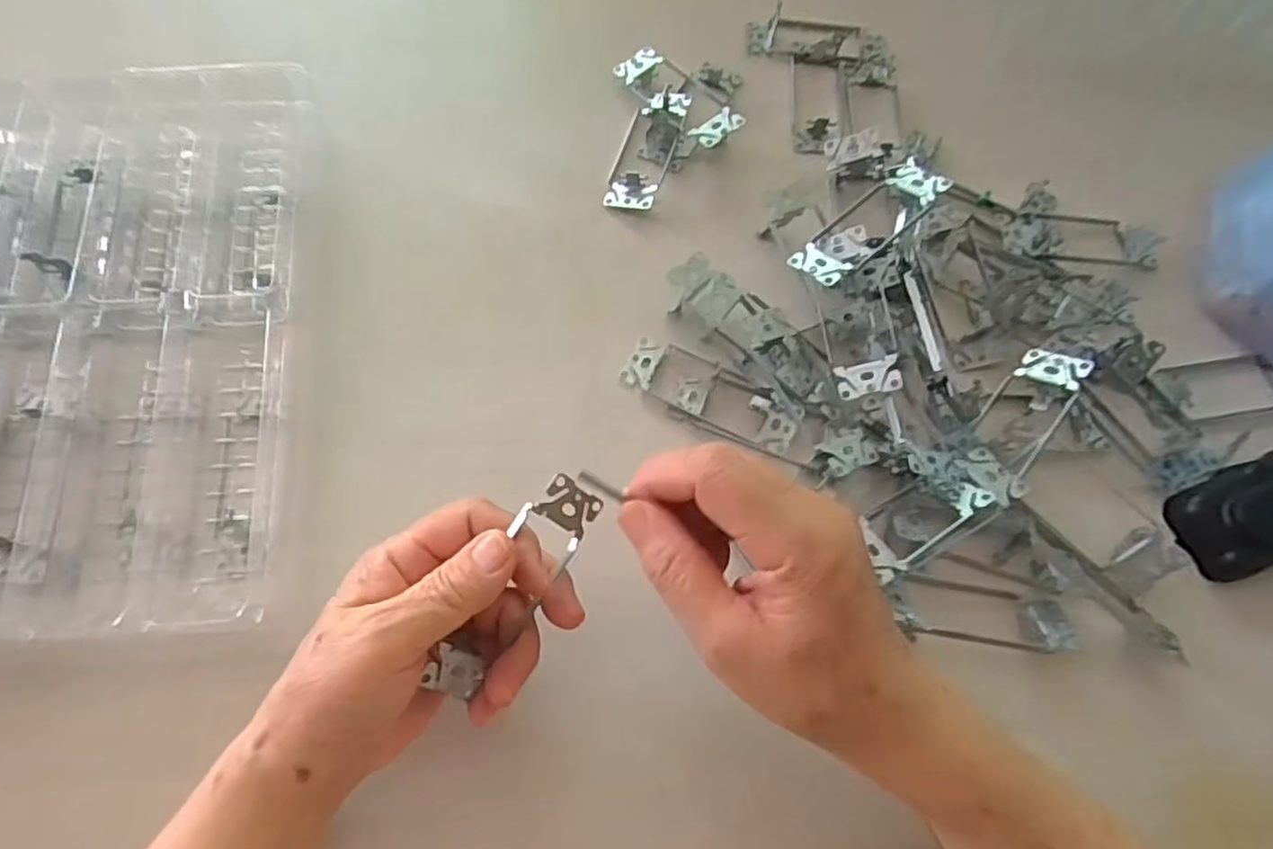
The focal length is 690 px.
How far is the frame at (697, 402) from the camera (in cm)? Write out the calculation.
Opposite edges: (628, 355), (795, 438)
Physical size ≈ 10.9 cm
Size in the image = √((795 − 628)² + (438 − 355)²) = 186 px
Depth = focal length × physical size ÷ size in the image = 690 × 10.9 ÷ 186 = 40.4 cm
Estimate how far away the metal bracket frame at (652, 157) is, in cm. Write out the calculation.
Opposite edges: (673, 88), (622, 211)
Physical size ≈ 9.1 cm
Size in the image = √((673 − 622)² + (211 − 88)²) = 133 px
Depth = focal length × physical size ÷ size in the image = 690 × 9.1 ÷ 133 = 47.2 cm
